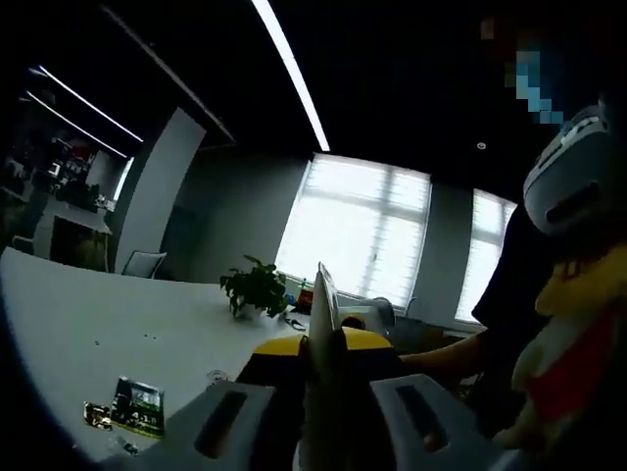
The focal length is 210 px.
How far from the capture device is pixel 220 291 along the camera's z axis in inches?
53.99

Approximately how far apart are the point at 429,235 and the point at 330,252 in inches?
51.08

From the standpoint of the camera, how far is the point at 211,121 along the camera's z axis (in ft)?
8.816

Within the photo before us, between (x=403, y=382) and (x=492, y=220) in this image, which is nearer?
(x=403, y=382)

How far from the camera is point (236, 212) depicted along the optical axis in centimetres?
302.0

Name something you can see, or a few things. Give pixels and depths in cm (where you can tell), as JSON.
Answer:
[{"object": "white tube", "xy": [323, 325]}, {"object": "white table", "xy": [87, 342]}, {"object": "potted plant", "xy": [256, 287], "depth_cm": 101.0}]

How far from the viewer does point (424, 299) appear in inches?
85.67

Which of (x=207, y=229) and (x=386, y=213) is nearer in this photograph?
(x=386, y=213)

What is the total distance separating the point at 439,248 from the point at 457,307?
2.618ft

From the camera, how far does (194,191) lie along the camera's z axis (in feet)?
11.011

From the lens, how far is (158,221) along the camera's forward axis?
2.330 meters

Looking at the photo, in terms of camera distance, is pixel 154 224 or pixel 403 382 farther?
pixel 154 224

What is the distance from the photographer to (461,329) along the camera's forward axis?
1947 mm

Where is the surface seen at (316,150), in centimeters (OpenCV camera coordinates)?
(-1.8, -127.2, 296.1)

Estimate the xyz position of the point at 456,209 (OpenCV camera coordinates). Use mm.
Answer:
(1850, -337, 2317)

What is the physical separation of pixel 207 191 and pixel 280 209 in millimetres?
1568

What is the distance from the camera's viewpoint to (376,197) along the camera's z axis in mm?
2658

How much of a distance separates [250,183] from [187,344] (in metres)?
2.890
